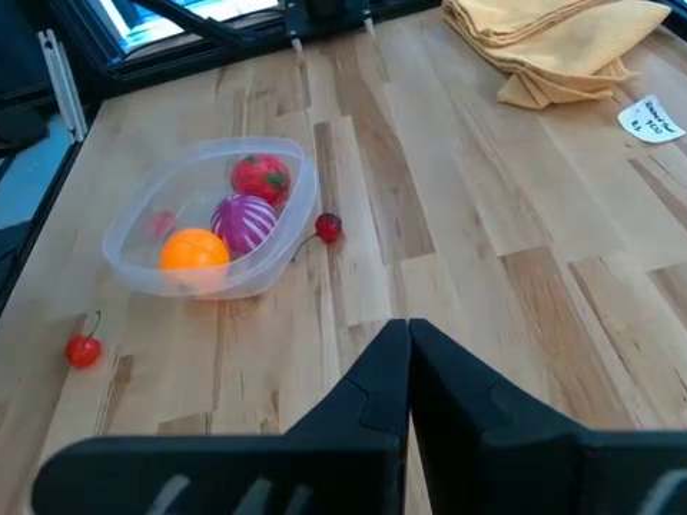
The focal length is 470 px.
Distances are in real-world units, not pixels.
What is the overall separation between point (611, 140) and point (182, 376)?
1.354ft

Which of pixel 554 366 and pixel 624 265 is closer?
pixel 554 366

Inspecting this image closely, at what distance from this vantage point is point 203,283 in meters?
0.34

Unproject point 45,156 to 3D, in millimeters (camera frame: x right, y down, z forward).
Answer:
(-388, -132, 624)

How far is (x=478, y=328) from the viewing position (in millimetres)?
317

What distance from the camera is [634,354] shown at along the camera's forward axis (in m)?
0.28

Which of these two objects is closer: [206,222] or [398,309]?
[398,309]

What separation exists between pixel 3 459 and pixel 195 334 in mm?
153

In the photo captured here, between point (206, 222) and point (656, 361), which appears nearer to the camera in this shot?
point (656, 361)

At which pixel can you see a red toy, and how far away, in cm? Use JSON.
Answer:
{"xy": [262, 176], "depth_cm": 42.1}

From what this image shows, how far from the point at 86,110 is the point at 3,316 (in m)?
0.36

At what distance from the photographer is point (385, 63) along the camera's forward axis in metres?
0.59

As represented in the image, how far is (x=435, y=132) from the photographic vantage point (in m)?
0.47

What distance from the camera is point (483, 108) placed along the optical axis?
48.5 cm

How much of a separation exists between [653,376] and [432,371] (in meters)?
0.26

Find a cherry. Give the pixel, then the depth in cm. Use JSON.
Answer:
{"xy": [328, 226], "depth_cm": 40.0}

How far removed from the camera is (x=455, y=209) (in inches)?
15.58

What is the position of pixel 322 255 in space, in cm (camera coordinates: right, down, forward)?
(-1.7, -0.2, 39.7)

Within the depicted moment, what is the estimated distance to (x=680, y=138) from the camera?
389 mm
